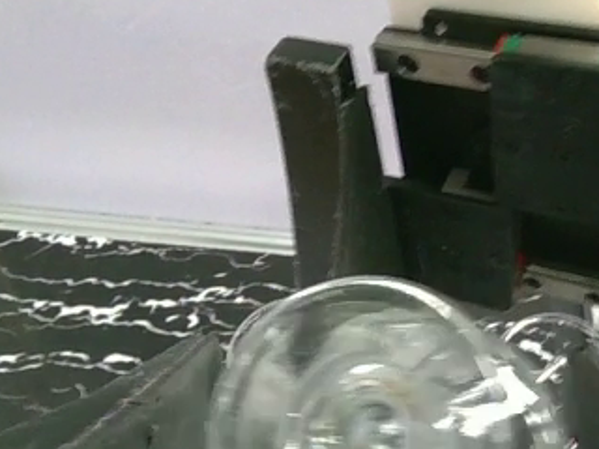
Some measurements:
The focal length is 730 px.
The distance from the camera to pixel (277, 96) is 18.9 centimeters.
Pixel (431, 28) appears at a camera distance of 18.3 centimeters.
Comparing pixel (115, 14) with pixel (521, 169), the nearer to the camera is pixel (521, 169).
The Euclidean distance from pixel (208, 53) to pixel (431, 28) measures 57.0 centimeters.
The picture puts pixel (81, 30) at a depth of 73.2 centimeters.
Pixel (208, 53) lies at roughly 72.8 centimeters from the camera.
